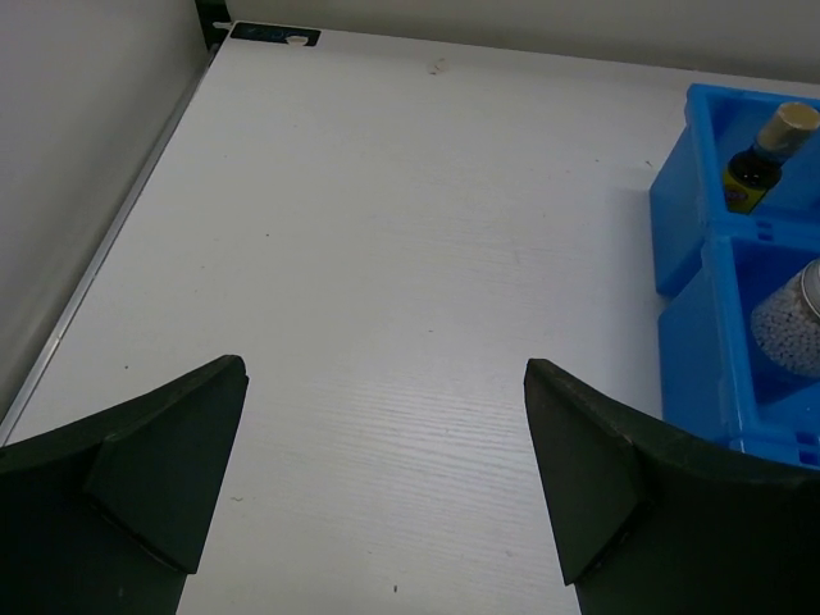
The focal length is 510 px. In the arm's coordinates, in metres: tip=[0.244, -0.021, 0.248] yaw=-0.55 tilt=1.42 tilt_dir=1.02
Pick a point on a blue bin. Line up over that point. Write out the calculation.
Blue bin: at (724, 115)
Where the gripper would land: (378, 508)
Gap right in the image ≈ 0.283 m
Gap up in the image ≈ 0.300 m
Image right, in the arm's axes = (cos(yaw), sin(yaw)) = (cos(-0.55), sin(-0.55)) = (0.853, -0.523)
Image up, in the arm's axes = (-sin(yaw), cos(yaw)) = (0.523, 0.853)
Move = gap right * image right + gap up * image up = 0.283 * (0.853, -0.523) + 0.300 * (0.523, 0.853) = (0.398, 0.108) m
Target = tip + move = (0.244, -0.021) + (0.398, 0.108) = (0.642, 0.087) m
Distance to move = sqrt(0.398^2 + 0.108^2) = 0.412 m
Lined up before the move (within 0.02 m)? 0.412 >= 0.02, so no
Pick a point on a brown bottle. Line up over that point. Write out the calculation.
Brown bottle: at (752, 173)
Where the gripper would land: (378, 508)
Gap right in the image ≈ 0.269 m
Gap up in the image ≈ 0.218 m
Image right, in the arm's axes = (cos(yaw), sin(yaw)) = (cos(-0.55), sin(-0.55)) = (0.853, -0.523)
Image up, in the arm's axes = (-sin(yaw), cos(yaw)) = (0.523, 0.853)
Move = gap right * image right + gap up * image up = 0.269 * (0.853, -0.523) + 0.218 * (0.523, 0.853) = (0.343, 0.045) m
Target = tip + move = (0.244, -0.021) + (0.343, 0.045) = (0.587, 0.024) m
Distance to move = sqrt(0.343^2 + 0.045^2) = 0.346 m
Lined up before the move (within 0.02 m)? 0.346 >= 0.02, so no
